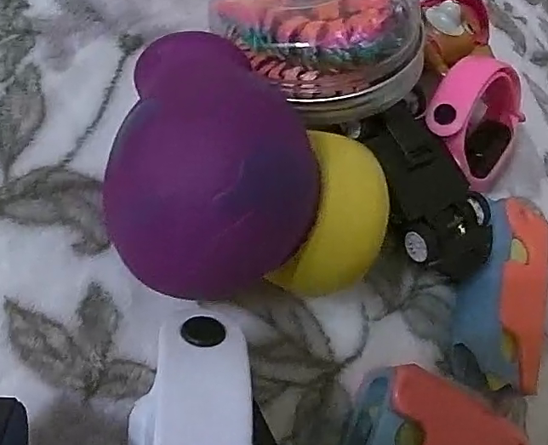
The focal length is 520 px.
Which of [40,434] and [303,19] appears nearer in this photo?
[40,434]

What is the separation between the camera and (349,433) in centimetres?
14.9

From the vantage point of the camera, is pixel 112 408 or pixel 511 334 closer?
pixel 112 408

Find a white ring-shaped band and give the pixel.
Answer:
[196,442]

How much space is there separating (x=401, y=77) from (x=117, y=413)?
0.418ft

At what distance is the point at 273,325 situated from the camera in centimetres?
15.3

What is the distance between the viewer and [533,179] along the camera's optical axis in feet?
0.771

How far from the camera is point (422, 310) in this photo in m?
0.179

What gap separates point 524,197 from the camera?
227mm

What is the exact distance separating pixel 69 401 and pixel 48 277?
1.35 inches

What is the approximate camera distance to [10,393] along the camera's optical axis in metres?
0.117

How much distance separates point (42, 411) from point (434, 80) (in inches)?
6.79

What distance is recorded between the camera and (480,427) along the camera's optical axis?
14.9 centimetres

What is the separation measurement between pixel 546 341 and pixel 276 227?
0.527 feet

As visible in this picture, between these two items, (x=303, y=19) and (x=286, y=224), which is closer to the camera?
(x=286, y=224)

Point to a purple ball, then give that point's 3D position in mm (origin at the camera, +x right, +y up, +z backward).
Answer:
(208,187), at (-13, 7, -102)

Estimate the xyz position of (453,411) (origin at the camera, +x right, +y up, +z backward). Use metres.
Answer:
(0.057, -0.054, -0.146)

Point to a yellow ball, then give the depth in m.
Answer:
(349, 213), 0.125 m

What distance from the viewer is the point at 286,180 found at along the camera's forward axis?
109 mm

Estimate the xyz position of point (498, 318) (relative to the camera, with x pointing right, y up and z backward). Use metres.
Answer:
(0.080, -0.030, -0.168)
